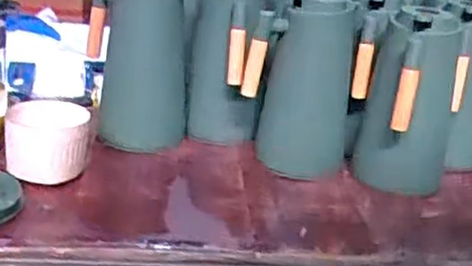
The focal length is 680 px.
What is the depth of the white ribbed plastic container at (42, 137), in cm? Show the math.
Edges: (4, 141), (91, 141)
True span ≈ 11.3 cm
Apparent span = 91 - 4 = 87 px
Distance = focal length * true span / apparent span = 680 * 11.3 / 87 = 88.3 cm
